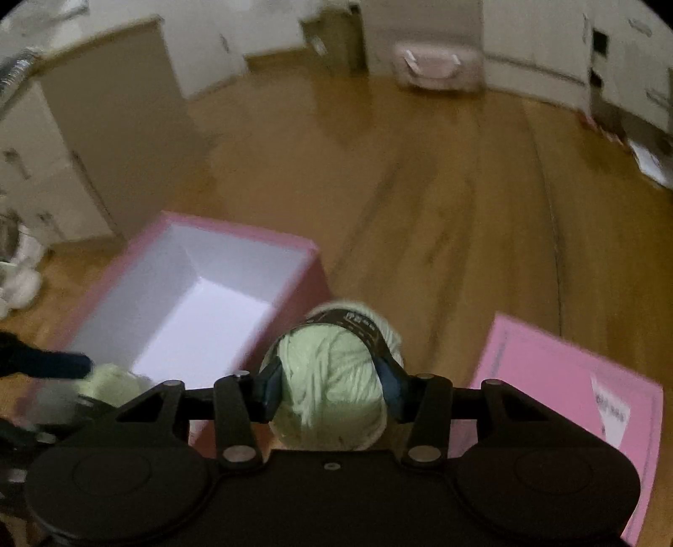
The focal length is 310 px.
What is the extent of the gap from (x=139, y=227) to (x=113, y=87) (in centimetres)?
24.9

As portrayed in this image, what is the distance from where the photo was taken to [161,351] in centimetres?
30.9

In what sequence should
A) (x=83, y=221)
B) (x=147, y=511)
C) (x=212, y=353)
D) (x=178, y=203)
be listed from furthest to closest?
(x=178, y=203), (x=83, y=221), (x=212, y=353), (x=147, y=511)

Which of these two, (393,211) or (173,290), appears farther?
(393,211)

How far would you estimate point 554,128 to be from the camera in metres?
0.570

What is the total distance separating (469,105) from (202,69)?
126.6cm

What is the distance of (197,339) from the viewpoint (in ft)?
1.030

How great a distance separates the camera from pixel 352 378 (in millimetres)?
118

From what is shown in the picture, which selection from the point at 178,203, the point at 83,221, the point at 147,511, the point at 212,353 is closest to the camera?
the point at 147,511

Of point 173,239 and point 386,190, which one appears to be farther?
point 386,190

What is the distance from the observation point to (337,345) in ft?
0.404

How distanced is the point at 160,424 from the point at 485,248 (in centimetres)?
37.2

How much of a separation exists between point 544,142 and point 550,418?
71.4 centimetres

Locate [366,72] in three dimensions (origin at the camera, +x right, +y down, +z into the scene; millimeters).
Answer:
(134, -816, 967)

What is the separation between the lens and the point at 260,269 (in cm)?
28.9

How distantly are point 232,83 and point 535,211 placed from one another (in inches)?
57.22

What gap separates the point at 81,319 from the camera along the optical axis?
23.0 cm

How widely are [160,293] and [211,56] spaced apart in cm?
152.0

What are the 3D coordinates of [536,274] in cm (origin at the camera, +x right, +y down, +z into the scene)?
(24.0, -1.7, 30.9)

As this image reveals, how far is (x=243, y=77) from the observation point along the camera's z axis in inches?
50.54

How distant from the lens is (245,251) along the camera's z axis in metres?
0.275

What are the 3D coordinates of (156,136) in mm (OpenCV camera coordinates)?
(-314, -276, 450)

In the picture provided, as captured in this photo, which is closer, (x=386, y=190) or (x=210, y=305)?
(x=210, y=305)
